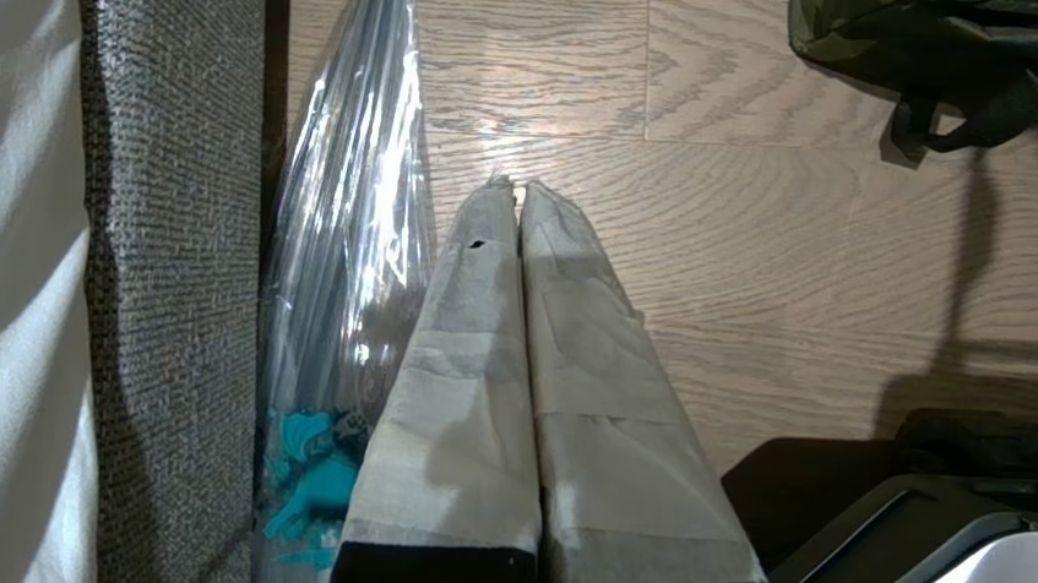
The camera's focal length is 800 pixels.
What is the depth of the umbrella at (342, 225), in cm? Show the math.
Physical span: about 10.9 cm
Edges: (277, 213), (430, 242)
Span in pixels = sqrt((430 - 277)^2 + (242 - 213)^2) = 156 px
Distance = focal length * physical span / span in pixels = 800 * 10.9 / 156 = 55.9 cm
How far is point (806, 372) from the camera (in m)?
0.585
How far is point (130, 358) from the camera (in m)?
0.294
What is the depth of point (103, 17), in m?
0.274
